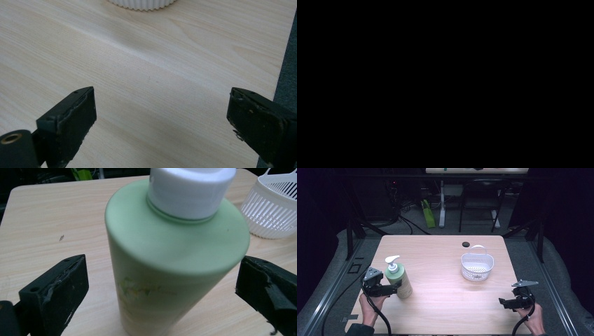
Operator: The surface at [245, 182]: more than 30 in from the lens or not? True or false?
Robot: False.
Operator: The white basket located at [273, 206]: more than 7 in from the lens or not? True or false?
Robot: True.
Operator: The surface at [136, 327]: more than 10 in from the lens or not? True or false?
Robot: False.
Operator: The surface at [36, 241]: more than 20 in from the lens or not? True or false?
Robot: False.
